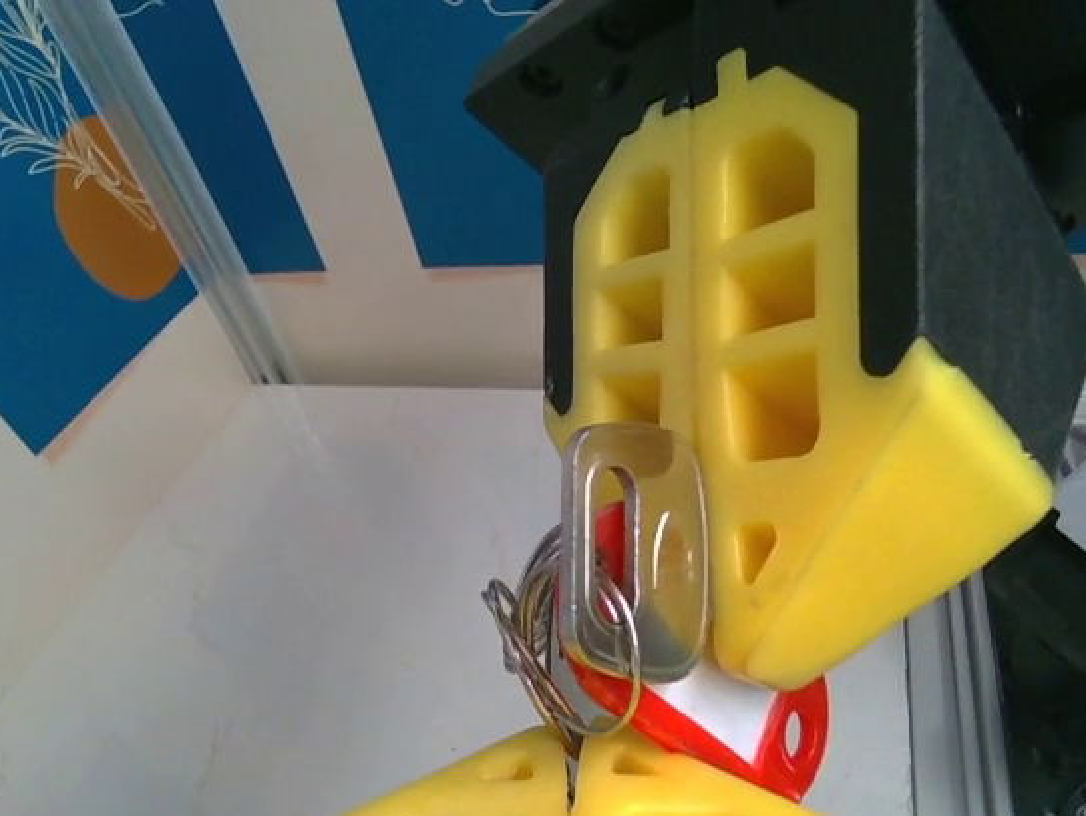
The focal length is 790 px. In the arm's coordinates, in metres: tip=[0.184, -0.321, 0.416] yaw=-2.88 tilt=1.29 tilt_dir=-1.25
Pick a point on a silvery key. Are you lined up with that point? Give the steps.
Silvery key: at (643, 558)
Going straight down, the gripper lands at: (573, 767)
Gap right in the image ≈ 0.013 m
Gap up in the image ≈ 0.006 m
Image right, in the arm's axes = (cos(yaw), sin(yaw)) = (cos(-2.88), sin(-2.88)) = (-0.966, -0.259)
Image up, in the arm's axes = (-sin(yaw), cos(yaw)) = (0.259, -0.966)
Move = gap right × image right + gap up × image up = 0.013 × (-0.966, -0.259) + 0.006 × (0.259, -0.966) = (-0.011, -0.009) m
Target = tip + move = (0.184, -0.321) + (-0.011, -0.009) = (0.173, -0.330) m
Length of the move = √((-0.011)² + (-0.009)²) = 0.014 m
Lined up (within 0.02 m)? 0.014 < 0.02, so yes
